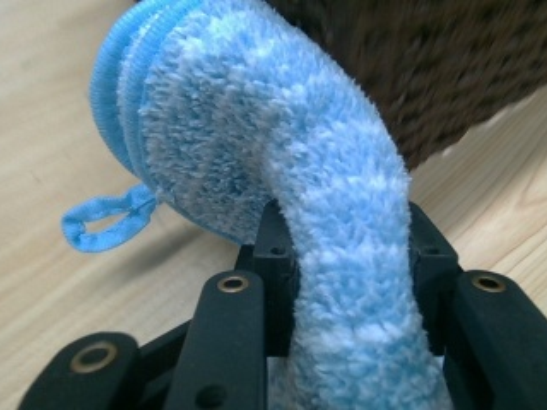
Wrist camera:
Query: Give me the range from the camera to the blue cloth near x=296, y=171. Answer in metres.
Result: About 0.077m.
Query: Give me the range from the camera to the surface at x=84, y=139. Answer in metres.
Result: About 0.212m.
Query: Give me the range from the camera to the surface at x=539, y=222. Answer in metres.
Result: About 0.156m.
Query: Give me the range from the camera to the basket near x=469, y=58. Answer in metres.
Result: About 0.127m.
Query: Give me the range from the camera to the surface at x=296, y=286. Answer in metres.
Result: About 0.076m.
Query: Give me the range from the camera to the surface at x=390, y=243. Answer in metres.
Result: About 0.072m.
